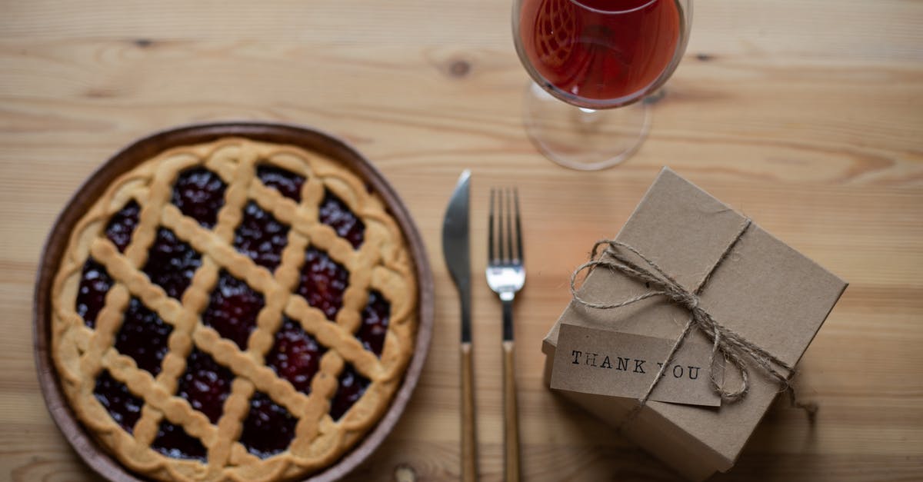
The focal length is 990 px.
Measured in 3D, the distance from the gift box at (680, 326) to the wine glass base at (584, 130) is 7.4 inches.
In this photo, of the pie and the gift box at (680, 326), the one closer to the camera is the gift box.
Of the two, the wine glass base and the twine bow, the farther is the wine glass base.
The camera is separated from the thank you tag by 19.7 inches.
